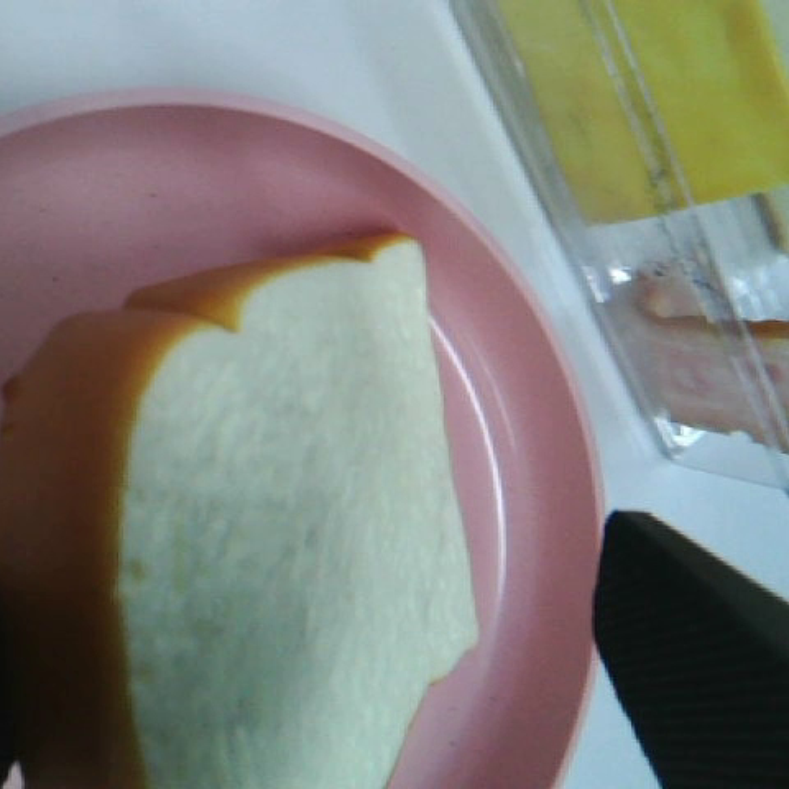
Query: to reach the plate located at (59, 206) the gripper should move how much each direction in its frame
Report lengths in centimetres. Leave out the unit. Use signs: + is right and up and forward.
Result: [-5.4, +4.2, +6.8]
